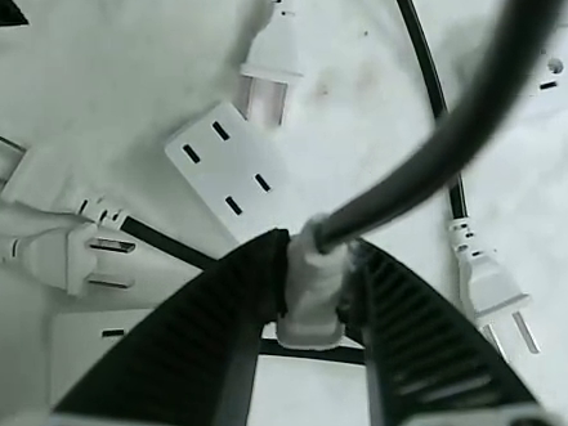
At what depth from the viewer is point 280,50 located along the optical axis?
0.690 feet

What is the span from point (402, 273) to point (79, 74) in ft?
0.494

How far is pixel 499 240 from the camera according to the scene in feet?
0.693

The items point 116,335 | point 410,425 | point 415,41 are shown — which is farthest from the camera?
point 415,41

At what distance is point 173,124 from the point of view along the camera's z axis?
213 mm

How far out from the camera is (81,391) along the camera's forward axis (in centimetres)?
9.0

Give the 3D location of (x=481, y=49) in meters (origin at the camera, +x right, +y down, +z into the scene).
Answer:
(0.076, -0.064, 0.217)

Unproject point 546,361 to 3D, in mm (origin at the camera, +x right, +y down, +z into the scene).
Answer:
(96, 54, 208)

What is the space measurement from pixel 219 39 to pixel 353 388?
0.443 ft

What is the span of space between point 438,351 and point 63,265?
14.1 cm

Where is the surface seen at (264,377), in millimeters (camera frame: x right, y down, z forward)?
(-6, 57, 206)

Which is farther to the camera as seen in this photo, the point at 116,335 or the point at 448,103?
the point at 448,103

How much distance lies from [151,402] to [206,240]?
0.406 ft

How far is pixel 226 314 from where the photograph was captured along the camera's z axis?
0.354 feet

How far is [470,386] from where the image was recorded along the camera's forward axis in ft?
0.283

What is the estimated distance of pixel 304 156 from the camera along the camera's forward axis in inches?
8.36

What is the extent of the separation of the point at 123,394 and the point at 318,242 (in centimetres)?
4.4

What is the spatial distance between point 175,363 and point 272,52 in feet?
0.463

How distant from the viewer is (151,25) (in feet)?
0.708

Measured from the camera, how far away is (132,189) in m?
0.211

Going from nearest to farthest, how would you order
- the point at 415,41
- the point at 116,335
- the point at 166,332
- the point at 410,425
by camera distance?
1. the point at 410,425
2. the point at 166,332
3. the point at 116,335
4. the point at 415,41

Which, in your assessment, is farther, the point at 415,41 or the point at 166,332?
the point at 415,41

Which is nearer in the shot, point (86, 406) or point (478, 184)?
point (86, 406)
